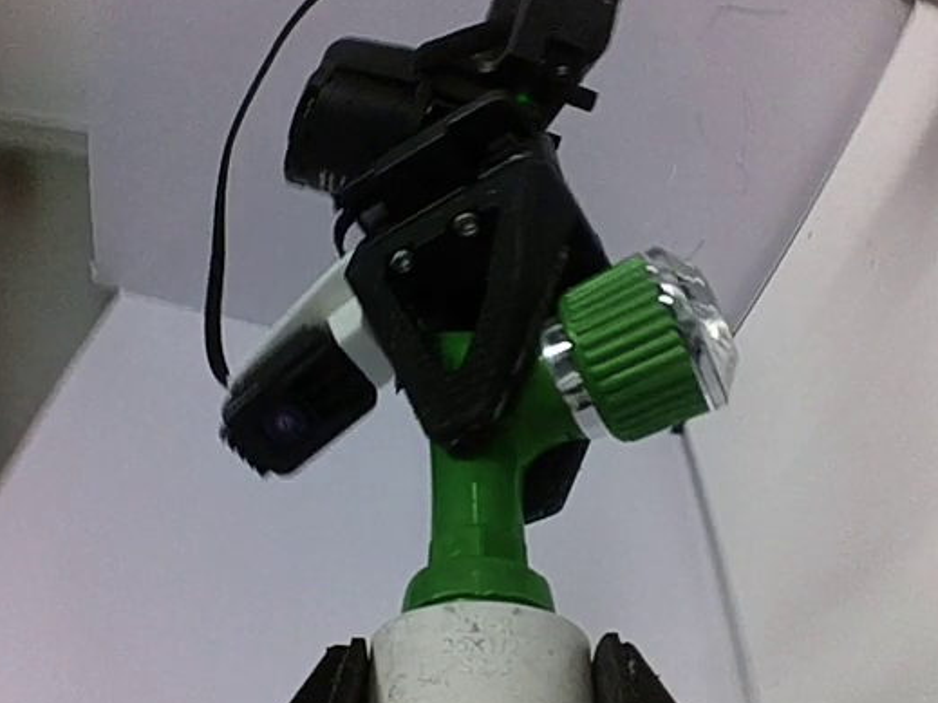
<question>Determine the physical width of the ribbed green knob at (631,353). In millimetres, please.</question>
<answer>22 millimetres.</answer>
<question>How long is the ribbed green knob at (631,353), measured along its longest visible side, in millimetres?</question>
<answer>36 millimetres.</answer>
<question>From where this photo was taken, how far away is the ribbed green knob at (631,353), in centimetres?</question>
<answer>12.3 centimetres.</answer>
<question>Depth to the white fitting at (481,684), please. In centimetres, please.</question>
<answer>7.4 centimetres.</answer>
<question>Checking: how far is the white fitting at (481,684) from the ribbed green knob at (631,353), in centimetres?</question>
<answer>7.3 centimetres.</answer>
